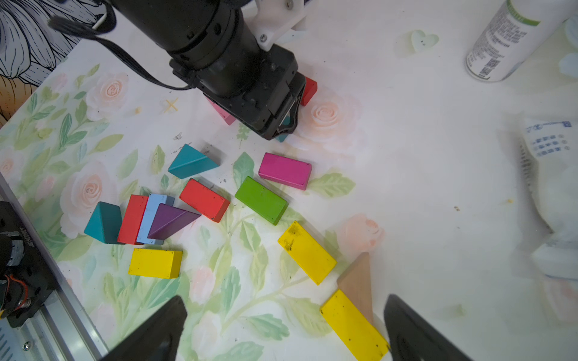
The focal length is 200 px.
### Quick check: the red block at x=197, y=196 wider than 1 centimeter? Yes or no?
Yes.

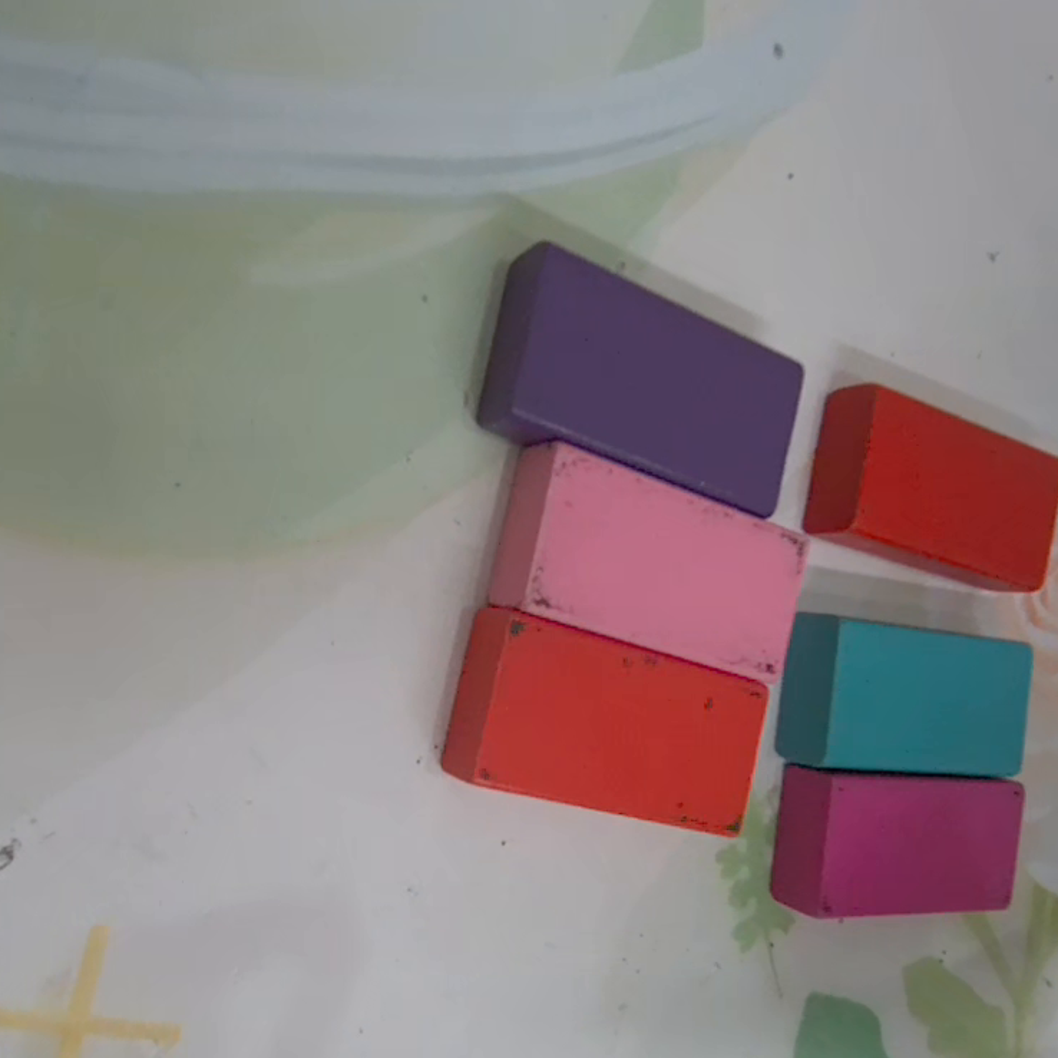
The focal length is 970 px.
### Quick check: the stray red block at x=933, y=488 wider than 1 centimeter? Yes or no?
Yes.

